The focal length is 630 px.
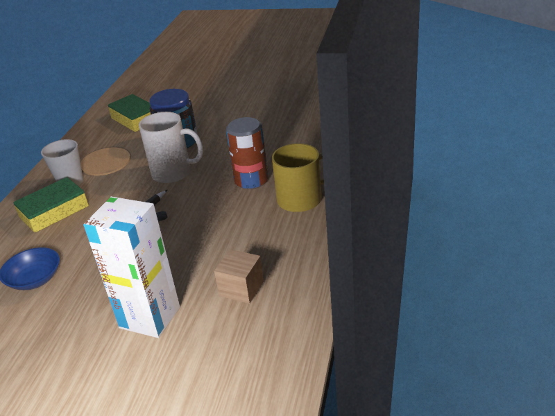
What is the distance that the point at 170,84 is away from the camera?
1609 millimetres

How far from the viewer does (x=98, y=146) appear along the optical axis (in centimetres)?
138.5

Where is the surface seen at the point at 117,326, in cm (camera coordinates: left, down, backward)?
(23.7, 17.6, -93.9)

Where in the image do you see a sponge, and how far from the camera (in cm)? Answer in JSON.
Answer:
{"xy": [50, 204], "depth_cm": 115.3}

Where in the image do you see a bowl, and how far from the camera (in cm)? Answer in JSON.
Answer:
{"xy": [30, 268], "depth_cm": 106.0}

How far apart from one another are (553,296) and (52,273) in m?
1.343

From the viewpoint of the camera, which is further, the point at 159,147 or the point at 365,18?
the point at 159,147

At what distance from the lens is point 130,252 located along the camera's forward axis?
0.819 meters

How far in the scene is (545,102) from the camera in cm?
261.6

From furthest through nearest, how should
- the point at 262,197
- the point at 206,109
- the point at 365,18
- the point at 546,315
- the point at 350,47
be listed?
the point at 546,315 > the point at 206,109 > the point at 262,197 > the point at 365,18 > the point at 350,47

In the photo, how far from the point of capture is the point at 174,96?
130.3 cm

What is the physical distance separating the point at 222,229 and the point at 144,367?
0.307 metres

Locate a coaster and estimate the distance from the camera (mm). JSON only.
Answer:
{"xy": [105, 161], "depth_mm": 1324}

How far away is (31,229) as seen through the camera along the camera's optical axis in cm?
115.1

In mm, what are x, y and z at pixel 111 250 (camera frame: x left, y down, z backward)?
(218, 56, -832)

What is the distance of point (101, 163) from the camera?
4.325 ft

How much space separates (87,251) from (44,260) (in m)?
0.071

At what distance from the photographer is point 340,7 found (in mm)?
485

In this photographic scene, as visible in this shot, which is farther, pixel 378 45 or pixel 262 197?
pixel 262 197

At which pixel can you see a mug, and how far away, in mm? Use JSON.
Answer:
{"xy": [167, 146], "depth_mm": 1196}

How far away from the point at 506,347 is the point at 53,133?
2079 mm
